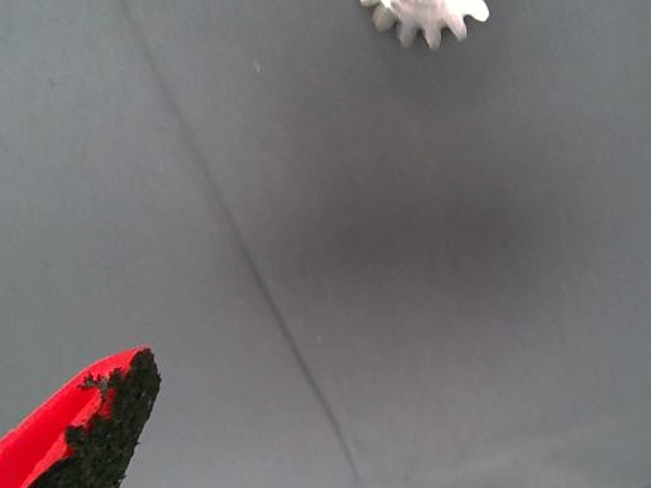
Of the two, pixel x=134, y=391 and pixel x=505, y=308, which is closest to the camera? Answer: That would be pixel x=134, y=391.
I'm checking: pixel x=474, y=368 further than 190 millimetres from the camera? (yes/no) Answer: yes
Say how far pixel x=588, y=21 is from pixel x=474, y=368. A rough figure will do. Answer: Around 149 millimetres.
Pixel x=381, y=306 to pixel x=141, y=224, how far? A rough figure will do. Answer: ~100 millimetres
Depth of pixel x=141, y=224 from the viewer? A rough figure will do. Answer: The depth is 216 millimetres.
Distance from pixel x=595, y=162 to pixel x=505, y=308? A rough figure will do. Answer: It comes to 70 millimetres.
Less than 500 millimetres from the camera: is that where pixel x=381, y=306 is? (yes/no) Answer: yes
